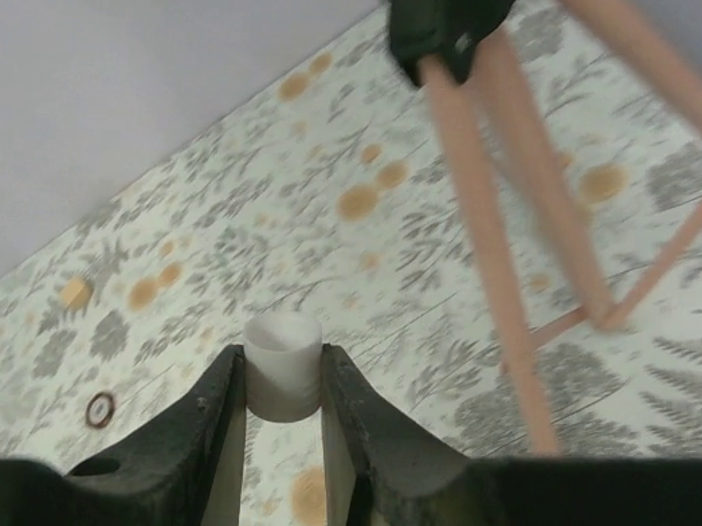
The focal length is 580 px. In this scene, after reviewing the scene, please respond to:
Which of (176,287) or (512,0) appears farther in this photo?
(176,287)

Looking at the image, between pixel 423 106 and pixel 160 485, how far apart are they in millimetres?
548

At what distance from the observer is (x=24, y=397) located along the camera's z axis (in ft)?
2.07

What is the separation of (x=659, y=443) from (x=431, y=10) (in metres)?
0.31

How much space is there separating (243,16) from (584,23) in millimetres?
499

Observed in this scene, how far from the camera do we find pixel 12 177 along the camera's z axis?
2.170ft

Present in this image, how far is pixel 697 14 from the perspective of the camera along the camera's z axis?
1.473ft

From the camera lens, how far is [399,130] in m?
0.57

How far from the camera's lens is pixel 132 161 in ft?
2.33

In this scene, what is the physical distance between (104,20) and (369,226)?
342mm

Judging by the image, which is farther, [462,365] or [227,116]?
[227,116]

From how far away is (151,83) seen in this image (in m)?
0.64

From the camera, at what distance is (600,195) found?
1.494 feet

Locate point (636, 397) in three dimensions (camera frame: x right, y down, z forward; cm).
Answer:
(17.9, 8.5, 38.2)

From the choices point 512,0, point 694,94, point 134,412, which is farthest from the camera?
point 134,412

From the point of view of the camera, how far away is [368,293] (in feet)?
1.64

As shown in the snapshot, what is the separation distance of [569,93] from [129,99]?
45.7 cm

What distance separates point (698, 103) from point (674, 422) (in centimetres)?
21.3

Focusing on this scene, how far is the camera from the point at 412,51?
0.17 m

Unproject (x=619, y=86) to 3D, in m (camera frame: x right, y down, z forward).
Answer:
(0.212, -0.140, 0.492)

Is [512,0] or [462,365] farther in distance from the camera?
[462,365]

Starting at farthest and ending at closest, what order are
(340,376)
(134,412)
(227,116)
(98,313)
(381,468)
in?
(227,116)
(98,313)
(134,412)
(340,376)
(381,468)

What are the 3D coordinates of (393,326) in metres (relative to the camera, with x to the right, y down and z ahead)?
(0.033, 0.052, 0.477)
